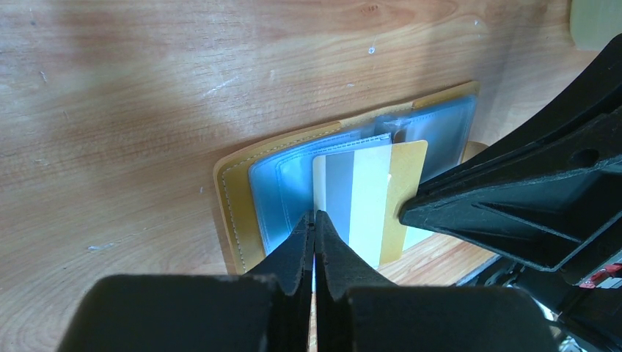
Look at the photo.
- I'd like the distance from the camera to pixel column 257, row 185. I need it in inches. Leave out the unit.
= 5.0
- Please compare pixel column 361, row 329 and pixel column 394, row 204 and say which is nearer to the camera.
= pixel column 361, row 329
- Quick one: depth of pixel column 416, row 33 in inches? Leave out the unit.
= 5.5
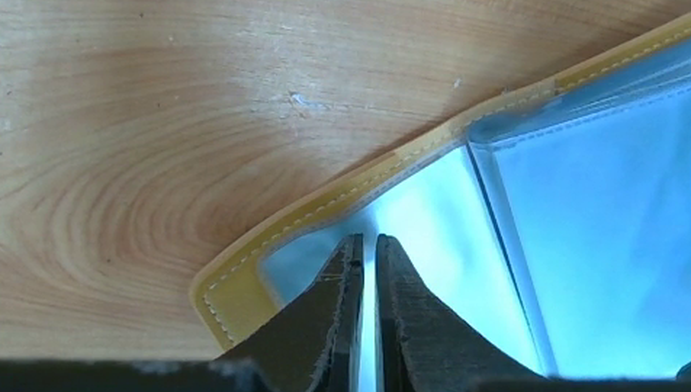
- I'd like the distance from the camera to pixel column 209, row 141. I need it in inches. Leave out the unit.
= 5.3
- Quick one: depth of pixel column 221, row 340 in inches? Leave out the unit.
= 6.0
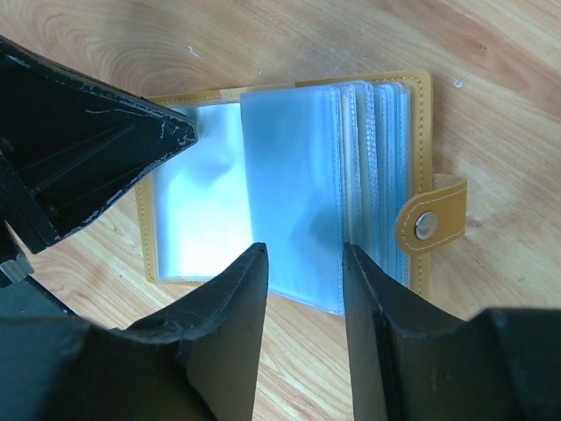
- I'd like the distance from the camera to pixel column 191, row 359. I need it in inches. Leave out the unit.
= 2.2
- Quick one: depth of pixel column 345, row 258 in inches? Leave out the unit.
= 5.2
